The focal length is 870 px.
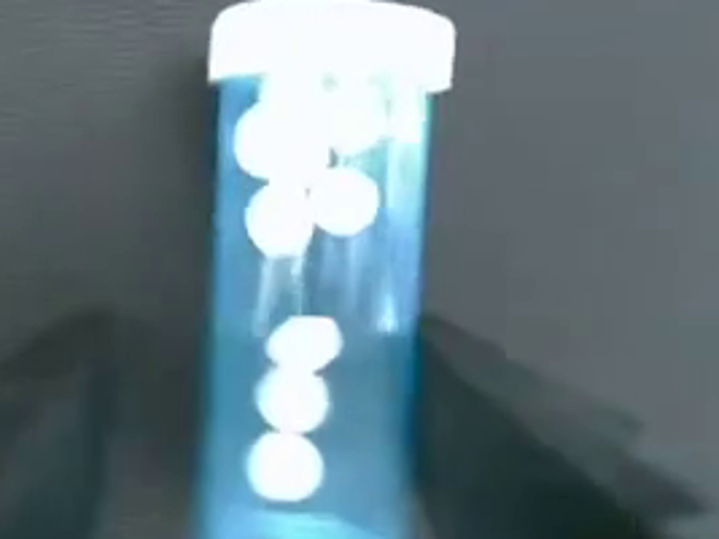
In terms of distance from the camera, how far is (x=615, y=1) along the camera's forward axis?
0.115 metres

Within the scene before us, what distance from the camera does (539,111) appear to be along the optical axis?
0.112m

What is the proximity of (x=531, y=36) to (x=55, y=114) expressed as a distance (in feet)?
0.192

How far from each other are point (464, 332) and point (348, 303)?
0.017 meters

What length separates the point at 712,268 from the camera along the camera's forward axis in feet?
0.401

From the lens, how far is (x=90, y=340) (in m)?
0.090

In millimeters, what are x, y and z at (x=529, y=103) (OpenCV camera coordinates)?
(20, -20, 112)

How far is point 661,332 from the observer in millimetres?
120

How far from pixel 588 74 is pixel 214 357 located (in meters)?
0.059

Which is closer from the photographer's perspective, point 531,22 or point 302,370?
point 302,370

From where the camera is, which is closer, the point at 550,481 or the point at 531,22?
the point at 550,481

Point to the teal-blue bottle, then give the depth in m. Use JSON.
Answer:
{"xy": [319, 305], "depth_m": 0.090}

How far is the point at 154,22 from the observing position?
0.311ft

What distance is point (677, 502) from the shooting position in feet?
0.223

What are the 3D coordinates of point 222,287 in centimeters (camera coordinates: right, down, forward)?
(-1.5, 0.2, 9.2)

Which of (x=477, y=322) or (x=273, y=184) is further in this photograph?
(x=477, y=322)

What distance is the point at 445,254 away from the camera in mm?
110
